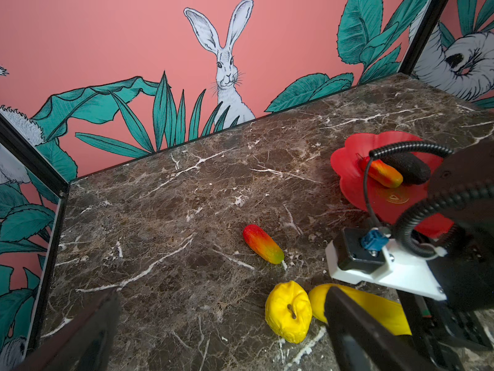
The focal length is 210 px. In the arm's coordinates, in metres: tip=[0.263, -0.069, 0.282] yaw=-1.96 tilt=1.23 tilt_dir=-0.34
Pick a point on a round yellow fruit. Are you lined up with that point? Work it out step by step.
Round yellow fruit: at (287, 302)
Where the gripper would land, going straight down: (246, 362)
Error right in the picture ≈ 0.062 m
Error up in the picture ≈ 0.051 m
Picture right, in the arm's axes = (cos(yaw), sin(yaw)) = (cos(-1.96), sin(-1.96)) = (-0.379, -0.925)
Picture up, in the arm's axes = (-sin(yaw), cos(yaw)) = (0.925, -0.379)
Move = error right × picture right + error up × picture up = 0.062 × (-0.379, -0.925) + 0.051 × (0.925, -0.379) = (0.024, -0.077) m
New position = tip + move = (0.263, -0.069) + (0.024, -0.077) = (0.287, -0.146) m
Length of the move = √(0.024² + (-0.077)²) = 0.081 m
Lined up (within 0.02 m)? 0.081 ≥ 0.02, so no
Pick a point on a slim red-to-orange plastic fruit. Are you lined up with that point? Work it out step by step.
Slim red-to-orange plastic fruit: at (256, 237)
Where the gripper would land, going straight down: (246, 362)
Error right in the picture ≈ 0.034 m
Error up in the picture ≈ 0.155 m
Picture right, in the arm's axes = (cos(yaw), sin(yaw)) = (cos(-1.96), sin(-1.96)) = (-0.379, -0.925)
Picture up, in the arm's axes = (-sin(yaw), cos(yaw)) = (0.925, -0.379)
Move = error right × picture right + error up × picture up = 0.034 × (-0.379, -0.925) + 0.155 × (0.925, -0.379) = (0.130, -0.090) m
New position = tip + move = (0.263, -0.069) + (0.130, -0.090) = (0.393, -0.159) m
Length of the move = √(0.130² + (-0.090)²) = 0.158 m
Lined up (within 0.02 m)? 0.158 ≥ 0.02, so no
